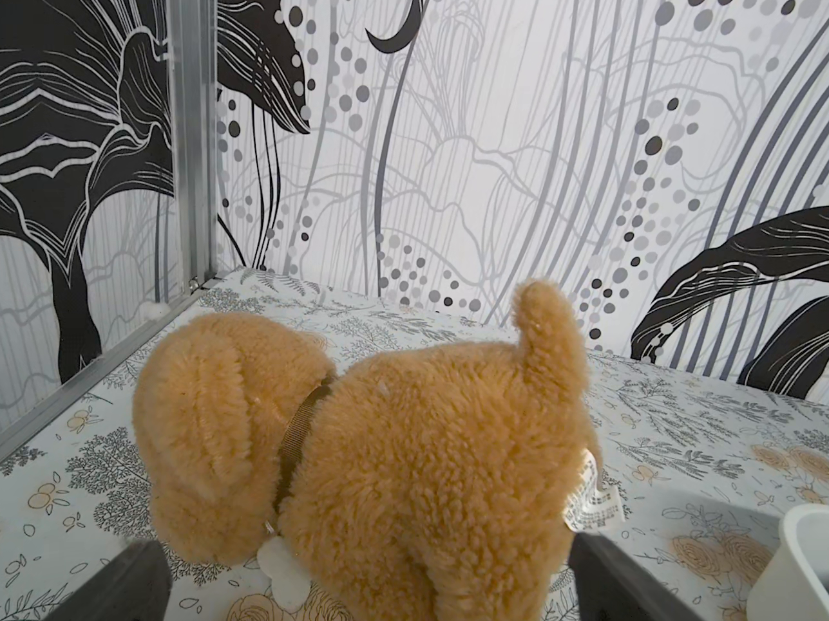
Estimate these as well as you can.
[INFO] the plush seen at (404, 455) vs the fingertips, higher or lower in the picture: higher
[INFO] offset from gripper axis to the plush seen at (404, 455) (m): right: 0.017 and down: 0.038
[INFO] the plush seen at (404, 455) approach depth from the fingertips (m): 0.067
